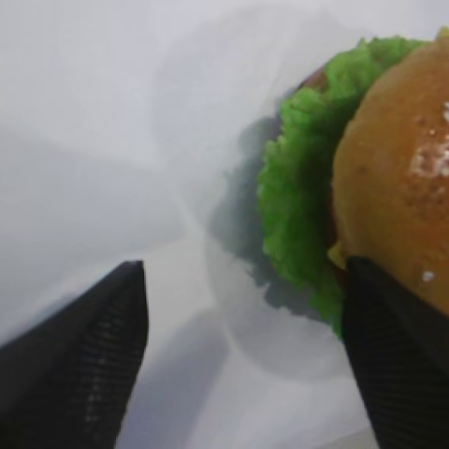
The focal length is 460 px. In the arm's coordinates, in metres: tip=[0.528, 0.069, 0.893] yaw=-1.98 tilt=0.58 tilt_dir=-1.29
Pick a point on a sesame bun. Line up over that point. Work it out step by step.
Sesame bun: pixel (437, 181)
Spot straight below the gripper: (194, 284)
Offset right in the image ≈ 0.035 m
Offset up in the image ≈ 0.034 m
Image right, in the arm's axes = (cos(yaw), sin(yaw)) = (cos(-1.98), sin(-1.98)) = (-0.398, -0.917)
Image up, in the arm's axes = (-sin(yaw), cos(yaw)) = (0.917, -0.398)
Move = offset right × image right + offset up × image up = 0.035 × (-0.398, -0.917) + 0.034 × (0.917, -0.398) = (0.017, -0.046) m
Target = tip + move = (0.528, 0.069) + (0.017, -0.046) = (0.545, 0.023) m
Length of the move = √(0.017² + (-0.046)²) = 0.049 m
Lined up before moving (within 0.02 m)? 0.049 ≥ 0.02, so no
